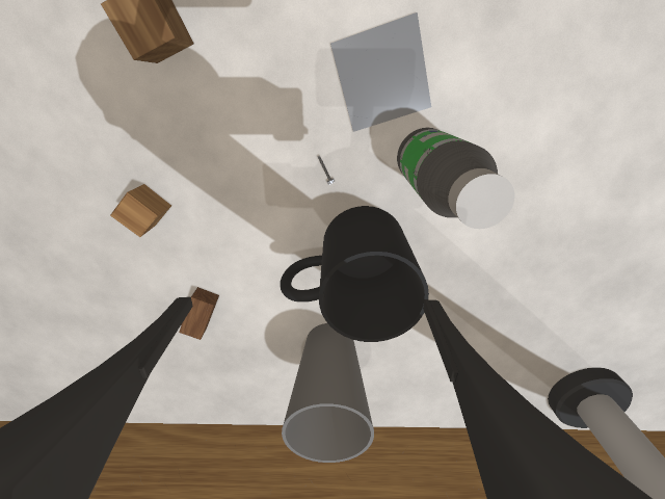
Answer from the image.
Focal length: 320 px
A straight line from the bottle located at (455, 178) to the cup located at (328, 387) would be 20.0 cm long.
The depth at the bolt located at (325, 171) is 28.6 cm.
Of the cube located at (140, 210) and the mug located at (364, 283), the one nearer the lens is the cube.
The camera is separated from the point at (430, 252) by 32.7 cm.
From the lens, the block located at (149, 28) is about 21.5 cm away.
Between the bottle located at (455, 178) and the point at (531, 400), the one lying at greater depth is the point at (531, 400).
From the viewpoint of this photo, the cup located at (328, 387) is 27.7 cm away.
